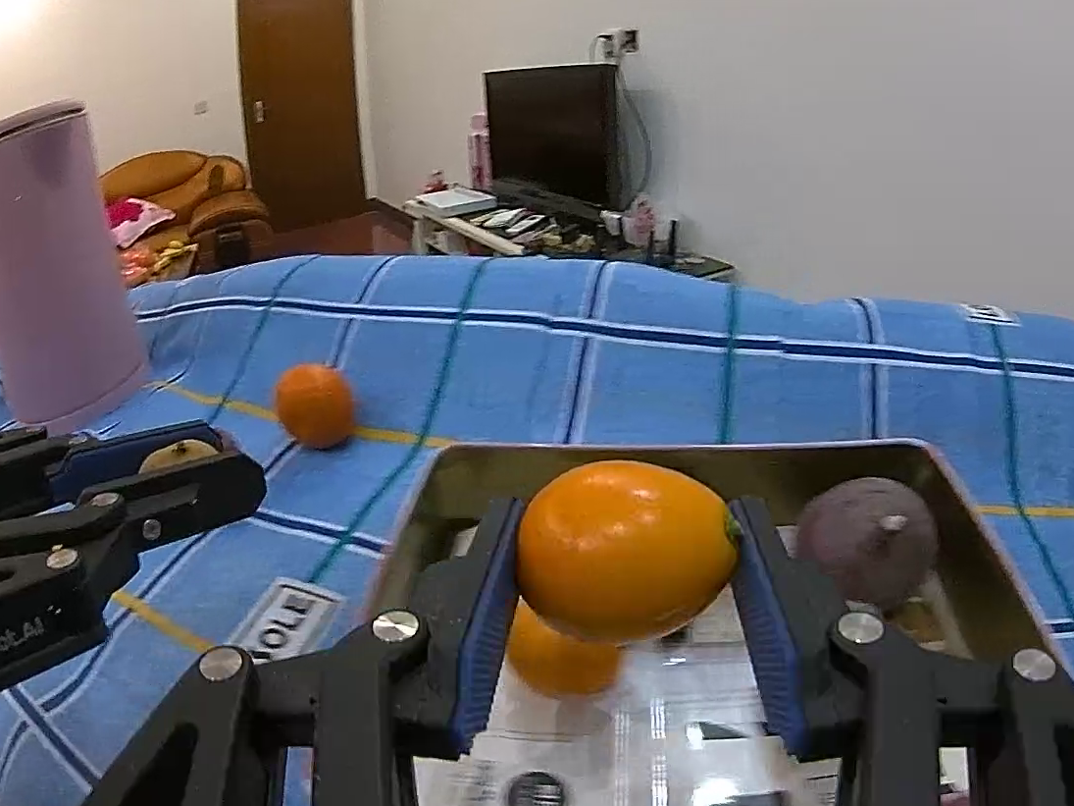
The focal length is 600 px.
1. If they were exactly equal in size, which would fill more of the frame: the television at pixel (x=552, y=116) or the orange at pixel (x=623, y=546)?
the orange
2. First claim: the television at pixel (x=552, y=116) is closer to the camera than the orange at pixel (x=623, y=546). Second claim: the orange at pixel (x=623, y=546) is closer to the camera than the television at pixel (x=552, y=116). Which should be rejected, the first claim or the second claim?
the first claim
